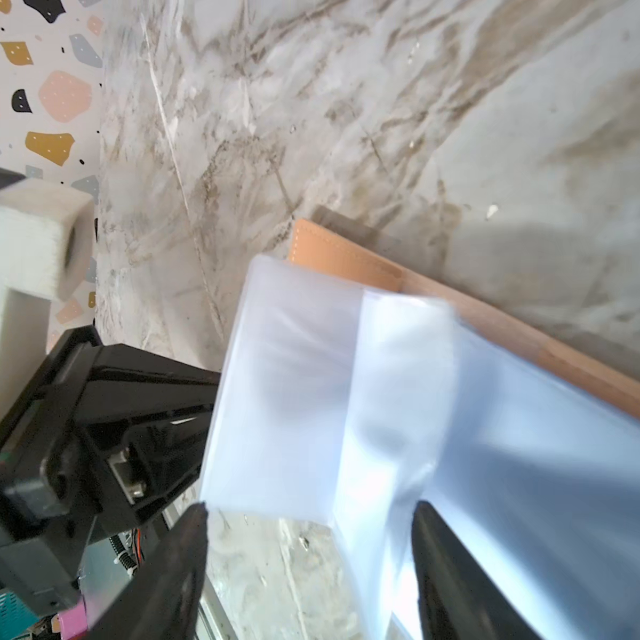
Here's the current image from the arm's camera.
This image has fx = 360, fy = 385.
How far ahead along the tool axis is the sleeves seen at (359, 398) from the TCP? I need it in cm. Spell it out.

Two centimetres.

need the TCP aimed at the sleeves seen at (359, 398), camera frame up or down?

Up.

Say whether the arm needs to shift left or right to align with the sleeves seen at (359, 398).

Right.

